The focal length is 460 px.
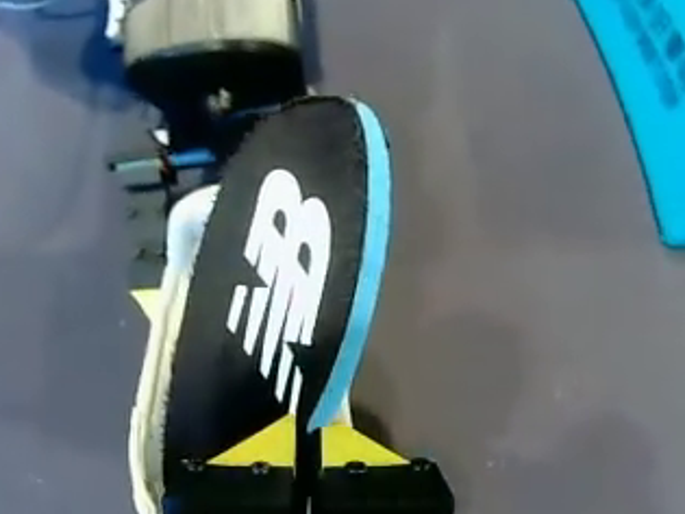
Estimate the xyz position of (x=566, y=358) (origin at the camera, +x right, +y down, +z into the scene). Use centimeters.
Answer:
(13.5, 6.0, 24.7)

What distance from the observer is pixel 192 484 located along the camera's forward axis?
80 millimetres

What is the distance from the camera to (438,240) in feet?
0.88

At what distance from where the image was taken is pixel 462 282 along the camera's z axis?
26.1 centimetres

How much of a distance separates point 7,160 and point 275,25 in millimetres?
283

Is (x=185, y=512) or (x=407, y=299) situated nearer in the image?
(x=185, y=512)

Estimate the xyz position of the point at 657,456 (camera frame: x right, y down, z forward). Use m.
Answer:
(0.207, 0.129, 0.225)

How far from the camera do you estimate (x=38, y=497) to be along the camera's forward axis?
20.9 centimetres

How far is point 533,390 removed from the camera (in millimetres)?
241

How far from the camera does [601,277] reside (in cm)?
26.3

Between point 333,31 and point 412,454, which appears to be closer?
point 412,454

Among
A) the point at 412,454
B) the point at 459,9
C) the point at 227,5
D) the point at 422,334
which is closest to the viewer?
the point at 227,5

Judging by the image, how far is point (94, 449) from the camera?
223mm

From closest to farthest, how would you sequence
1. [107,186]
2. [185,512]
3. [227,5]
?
1. [185,512]
2. [227,5]
3. [107,186]

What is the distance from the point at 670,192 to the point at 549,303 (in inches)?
5.06

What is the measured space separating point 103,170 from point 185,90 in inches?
6.71

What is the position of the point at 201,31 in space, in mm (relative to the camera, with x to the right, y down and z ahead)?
(-43, -71, 126)

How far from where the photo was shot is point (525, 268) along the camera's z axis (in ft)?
0.87

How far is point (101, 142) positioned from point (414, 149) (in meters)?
0.22

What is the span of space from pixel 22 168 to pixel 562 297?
38.8 cm

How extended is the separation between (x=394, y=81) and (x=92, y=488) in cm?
33.1

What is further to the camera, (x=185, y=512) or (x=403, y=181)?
(x=403, y=181)

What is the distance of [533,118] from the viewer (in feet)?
0.98
